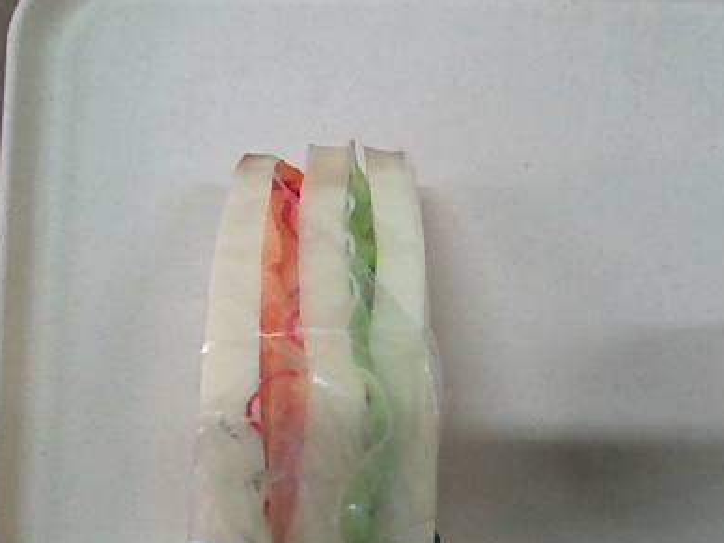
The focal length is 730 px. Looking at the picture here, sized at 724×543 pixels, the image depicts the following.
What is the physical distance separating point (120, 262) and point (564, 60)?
147 mm

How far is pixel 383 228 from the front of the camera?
0.174 metres

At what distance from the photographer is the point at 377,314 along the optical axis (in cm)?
15.7

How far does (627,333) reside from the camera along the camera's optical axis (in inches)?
8.30

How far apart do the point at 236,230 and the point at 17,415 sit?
0.104 metres

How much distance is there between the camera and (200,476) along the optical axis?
0.133 metres

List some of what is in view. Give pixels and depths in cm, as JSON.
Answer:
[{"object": "sandwich", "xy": [318, 461], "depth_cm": 13.4}, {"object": "tray", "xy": [646, 183], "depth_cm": 21.3}]

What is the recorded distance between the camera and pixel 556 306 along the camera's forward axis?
213 millimetres

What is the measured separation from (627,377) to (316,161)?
0.110 metres

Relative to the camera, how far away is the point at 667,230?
0.695 feet

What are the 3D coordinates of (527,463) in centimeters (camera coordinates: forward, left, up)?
(21.1, -4.9, -5.7)

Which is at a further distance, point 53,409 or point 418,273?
point 53,409

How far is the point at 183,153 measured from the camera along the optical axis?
0.224 meters

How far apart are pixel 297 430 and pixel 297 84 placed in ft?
0.399

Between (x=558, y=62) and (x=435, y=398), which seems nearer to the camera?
(x=435, y=398)

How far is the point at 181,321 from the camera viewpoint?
0.222m

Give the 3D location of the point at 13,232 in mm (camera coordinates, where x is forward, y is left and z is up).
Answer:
(219, 105, 12)
